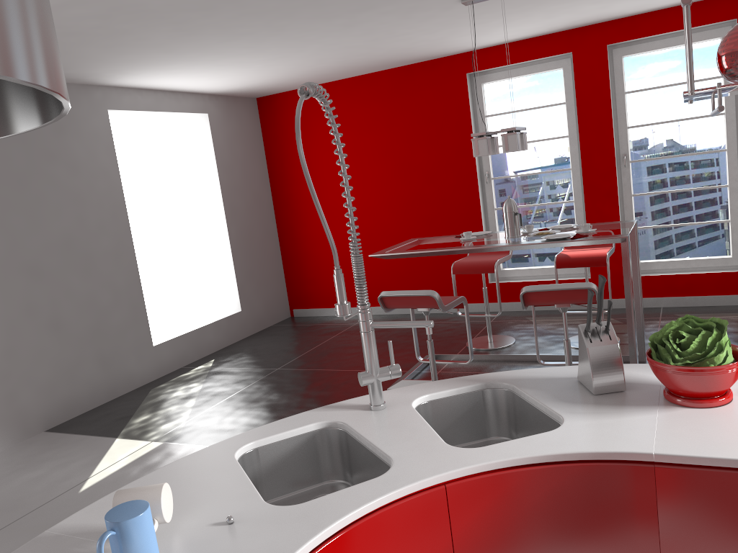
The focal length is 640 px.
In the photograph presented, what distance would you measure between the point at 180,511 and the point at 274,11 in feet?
10.7

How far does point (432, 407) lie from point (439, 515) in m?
0.53

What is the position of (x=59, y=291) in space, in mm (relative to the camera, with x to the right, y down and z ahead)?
(-2399, 120, 4952)

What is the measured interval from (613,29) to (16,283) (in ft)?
17.4

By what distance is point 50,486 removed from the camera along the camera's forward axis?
3.78 metres

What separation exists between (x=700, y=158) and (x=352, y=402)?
495 cm

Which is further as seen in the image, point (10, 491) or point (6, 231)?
point (6, 231)

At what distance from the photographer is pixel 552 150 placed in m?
6.16

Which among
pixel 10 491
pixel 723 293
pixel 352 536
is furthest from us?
pixel 723 293

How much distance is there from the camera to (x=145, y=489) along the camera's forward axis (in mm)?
1305

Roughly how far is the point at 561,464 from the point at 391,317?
555 centimetres

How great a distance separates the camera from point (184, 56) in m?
4.75

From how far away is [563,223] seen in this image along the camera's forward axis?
6256mm

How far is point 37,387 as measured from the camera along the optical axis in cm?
475

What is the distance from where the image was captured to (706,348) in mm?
1549

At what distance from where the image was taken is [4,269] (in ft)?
15.0

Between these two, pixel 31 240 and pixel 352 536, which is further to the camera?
pixel 31 240

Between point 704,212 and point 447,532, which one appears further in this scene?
point 704,212

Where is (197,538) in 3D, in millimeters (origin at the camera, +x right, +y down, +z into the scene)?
(-345, 526, 1284)

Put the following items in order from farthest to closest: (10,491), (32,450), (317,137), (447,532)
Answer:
(317,137) > (32,450) > (10,491) > (447,532)

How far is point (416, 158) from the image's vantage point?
6.65 metres

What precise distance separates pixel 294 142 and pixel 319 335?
225 centimetres

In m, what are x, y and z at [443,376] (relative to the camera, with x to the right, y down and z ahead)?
(0.56, 0.75, 4.78)
